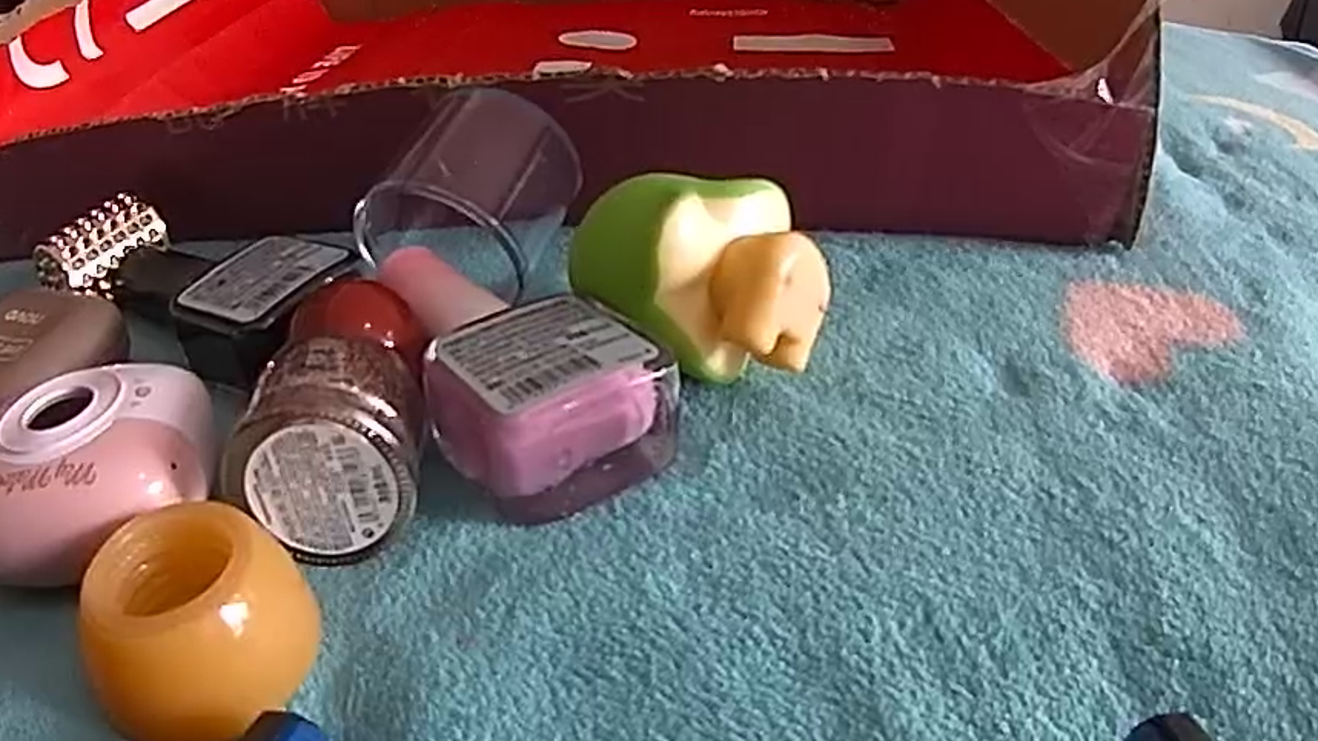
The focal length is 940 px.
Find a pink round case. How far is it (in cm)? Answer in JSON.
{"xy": [86, 452], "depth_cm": 12.3}
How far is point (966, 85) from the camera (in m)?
0.186
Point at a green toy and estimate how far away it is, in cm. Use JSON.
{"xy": [701, 266], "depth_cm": 15.6}
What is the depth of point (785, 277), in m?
0.156
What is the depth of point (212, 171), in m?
0.206
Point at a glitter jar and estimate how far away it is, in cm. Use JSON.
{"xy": [324, 452], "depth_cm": 12.9}
